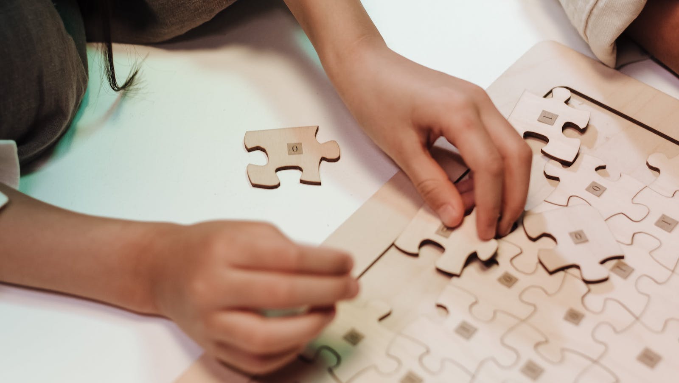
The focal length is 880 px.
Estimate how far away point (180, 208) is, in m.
0.43
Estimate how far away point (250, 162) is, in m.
0.45
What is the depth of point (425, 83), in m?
0.42
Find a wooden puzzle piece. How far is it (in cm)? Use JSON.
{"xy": [570, 319], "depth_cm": 38.0}
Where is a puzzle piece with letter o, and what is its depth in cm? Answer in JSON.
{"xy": [288, 154], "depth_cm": 44.5}
